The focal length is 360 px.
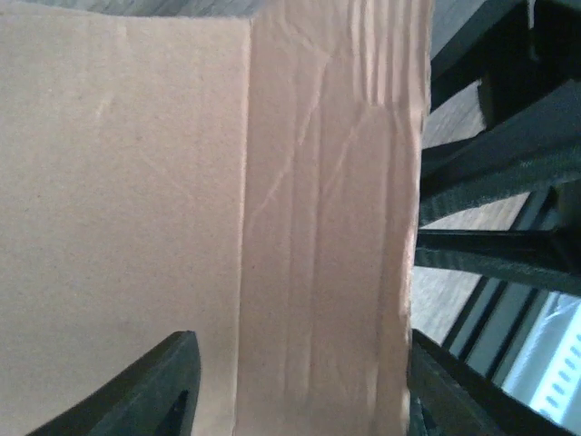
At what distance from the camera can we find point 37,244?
5.38 inches

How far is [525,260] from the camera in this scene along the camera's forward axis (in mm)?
101

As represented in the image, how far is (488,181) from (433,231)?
32 mm

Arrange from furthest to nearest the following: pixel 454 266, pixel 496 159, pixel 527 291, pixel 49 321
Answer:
pixel 527 291 → pixel 49 321 → pixel 454 266 → pixel 496 159

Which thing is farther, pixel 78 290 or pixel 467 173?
pixel 78 290

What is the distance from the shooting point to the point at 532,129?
7.8 centimetres

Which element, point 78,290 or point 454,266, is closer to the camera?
point 454,266

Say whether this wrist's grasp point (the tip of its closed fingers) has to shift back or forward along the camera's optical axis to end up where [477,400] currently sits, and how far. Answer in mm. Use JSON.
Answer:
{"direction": "back", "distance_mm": 38}

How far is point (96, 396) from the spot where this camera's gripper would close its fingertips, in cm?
5.0

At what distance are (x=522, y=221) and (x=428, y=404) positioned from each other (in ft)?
0.778

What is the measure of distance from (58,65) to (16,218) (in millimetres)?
62

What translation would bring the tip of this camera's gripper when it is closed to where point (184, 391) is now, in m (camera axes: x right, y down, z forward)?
(-0.027, 0.006, -0.012)

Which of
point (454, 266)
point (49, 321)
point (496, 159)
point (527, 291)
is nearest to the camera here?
point (496, 159)

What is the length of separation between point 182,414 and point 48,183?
107 millimetres

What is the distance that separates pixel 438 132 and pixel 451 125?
0.040 feet

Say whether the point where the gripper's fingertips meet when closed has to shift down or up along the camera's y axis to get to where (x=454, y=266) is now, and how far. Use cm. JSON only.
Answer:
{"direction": "up", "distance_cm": 2.1}

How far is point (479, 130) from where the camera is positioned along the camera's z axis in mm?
245

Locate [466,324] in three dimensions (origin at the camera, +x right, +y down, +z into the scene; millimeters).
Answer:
(117, 71, 240)

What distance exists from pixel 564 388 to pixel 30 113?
379 mm

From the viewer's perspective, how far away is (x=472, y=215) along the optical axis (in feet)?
0.796

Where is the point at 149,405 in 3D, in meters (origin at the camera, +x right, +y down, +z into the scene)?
(-0.027, 0.034, 0.065)

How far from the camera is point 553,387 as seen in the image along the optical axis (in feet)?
0.875

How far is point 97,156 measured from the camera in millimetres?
138

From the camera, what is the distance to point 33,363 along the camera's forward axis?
13.7cm

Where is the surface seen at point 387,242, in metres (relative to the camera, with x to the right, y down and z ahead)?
(0.028, 0.006, 0.106)

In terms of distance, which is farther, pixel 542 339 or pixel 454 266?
pixel 542 339

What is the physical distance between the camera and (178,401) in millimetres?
81
